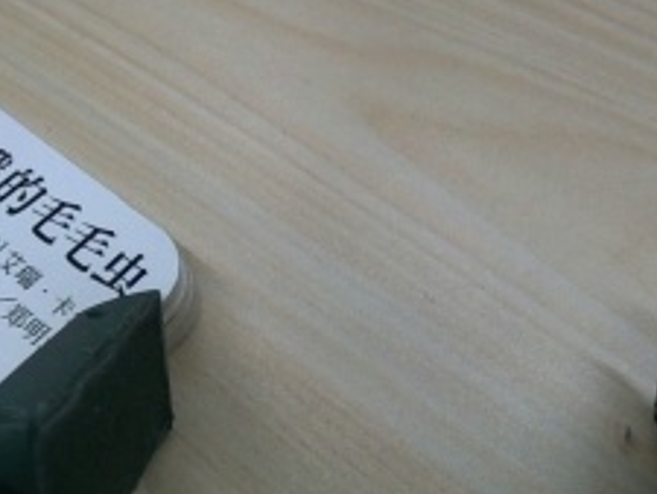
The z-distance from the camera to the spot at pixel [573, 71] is 0.14 meters.
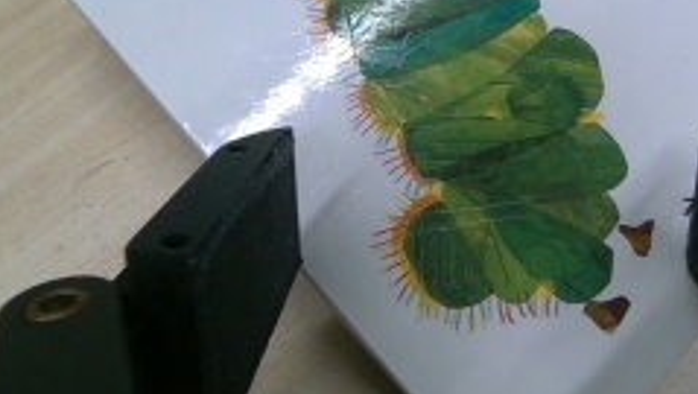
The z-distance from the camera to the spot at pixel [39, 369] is 0.06 meters.
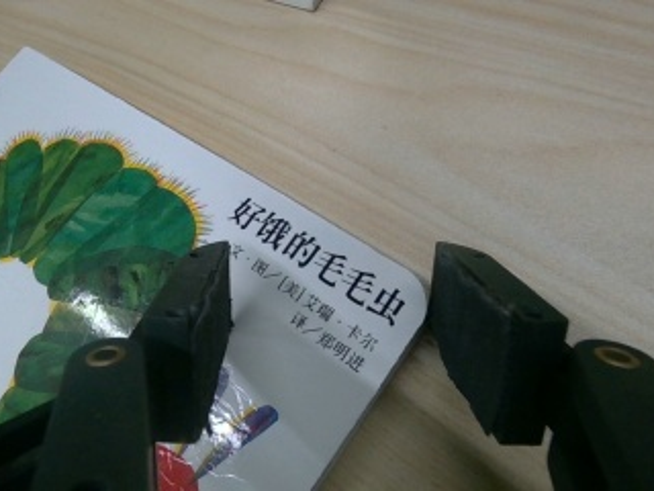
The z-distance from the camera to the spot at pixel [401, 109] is 0.14 meters.
